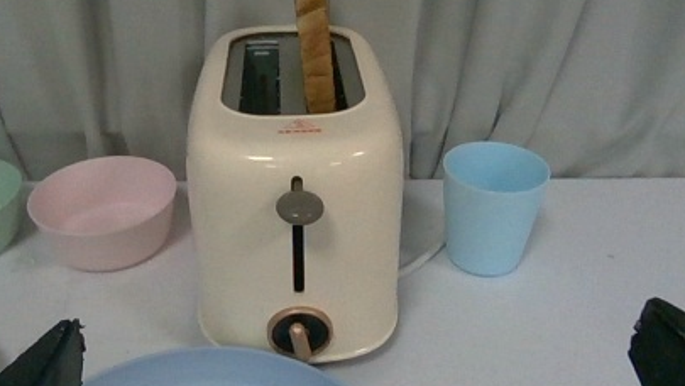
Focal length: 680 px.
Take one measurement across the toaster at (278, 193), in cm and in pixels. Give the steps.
True span ≈ 12.2 cm
Opposite edges: (188, 193), (401, 193)
Span in the image = 401 - 188 = 213 px
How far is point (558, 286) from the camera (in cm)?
50.0
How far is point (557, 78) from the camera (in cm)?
55.7
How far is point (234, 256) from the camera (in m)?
0.386
